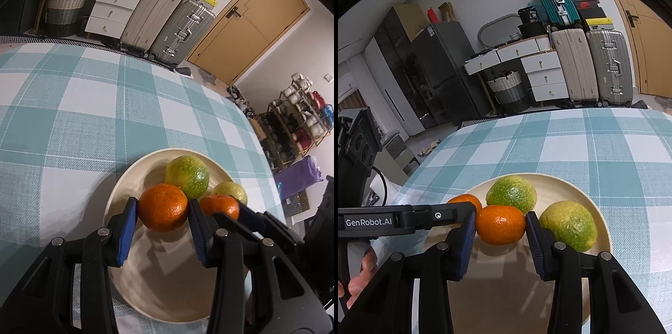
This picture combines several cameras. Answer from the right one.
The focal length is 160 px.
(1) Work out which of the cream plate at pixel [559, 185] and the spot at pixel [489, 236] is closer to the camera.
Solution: Looks like the spot at pixel [489, 236].
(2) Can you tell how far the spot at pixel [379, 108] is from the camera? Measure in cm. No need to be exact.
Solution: I'd say 230 centimeters.
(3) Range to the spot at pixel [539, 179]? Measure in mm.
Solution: That's 193 millimeters.
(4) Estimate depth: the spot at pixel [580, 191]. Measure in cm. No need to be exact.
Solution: That's 15 centimeters.
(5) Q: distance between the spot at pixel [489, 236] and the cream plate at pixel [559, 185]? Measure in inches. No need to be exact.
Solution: Looks like 4 inches.
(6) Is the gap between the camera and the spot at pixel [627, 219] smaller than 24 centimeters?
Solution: yep
